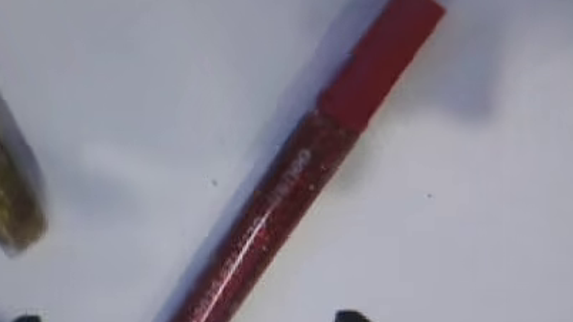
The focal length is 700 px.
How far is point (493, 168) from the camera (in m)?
0.17
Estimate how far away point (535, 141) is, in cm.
16.5
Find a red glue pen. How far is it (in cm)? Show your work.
Pixel: (325, 134)
Endpoints: (260, 184), (303, 214)
Span in the image = √((303 - 260)² + (214 - 184)²) = 52 px
Real span ≈ 1.3 cm
Depth = focal length · real span / span in the image = 700 · 1.3 / 52 = 17.5 cm
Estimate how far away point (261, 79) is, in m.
0.17
